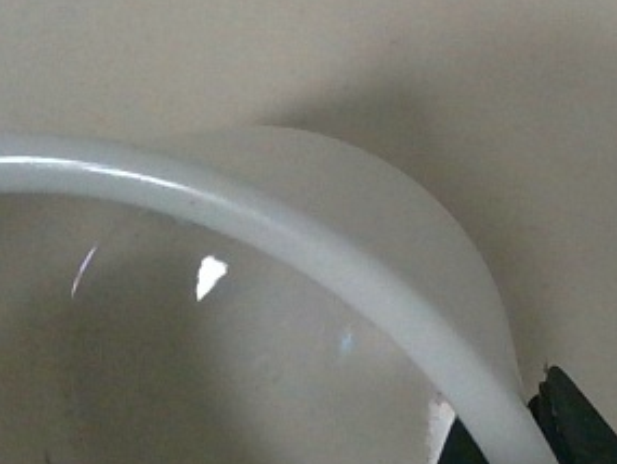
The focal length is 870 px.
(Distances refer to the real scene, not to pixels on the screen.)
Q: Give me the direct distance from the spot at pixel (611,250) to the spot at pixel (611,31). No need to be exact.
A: roughly 45 mm
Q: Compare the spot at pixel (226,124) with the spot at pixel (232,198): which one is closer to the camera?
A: the spot at pixel (232,198)
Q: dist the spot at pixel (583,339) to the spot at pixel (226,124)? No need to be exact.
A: roughly 84 mm
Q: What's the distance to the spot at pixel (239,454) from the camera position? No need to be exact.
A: roughly 164 mm
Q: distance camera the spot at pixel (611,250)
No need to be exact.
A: roughly 168 mm
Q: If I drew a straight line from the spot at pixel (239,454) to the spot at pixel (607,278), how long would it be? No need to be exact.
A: roughly 79 mm
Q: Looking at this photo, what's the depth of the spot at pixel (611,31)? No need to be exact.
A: roughly 169 mm
